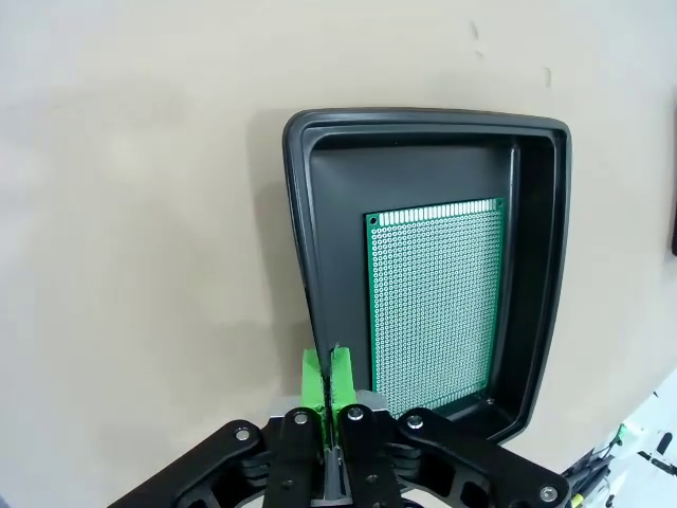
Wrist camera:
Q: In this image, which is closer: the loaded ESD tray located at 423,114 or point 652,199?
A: the loaded ESD tray located at 423,114
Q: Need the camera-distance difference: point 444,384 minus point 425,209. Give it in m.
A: ~0.035 metres
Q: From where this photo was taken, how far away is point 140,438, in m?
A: ~0.150 metres
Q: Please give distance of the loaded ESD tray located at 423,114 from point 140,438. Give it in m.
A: ~0.184 metres
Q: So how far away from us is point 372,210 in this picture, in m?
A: ~0.149 metres
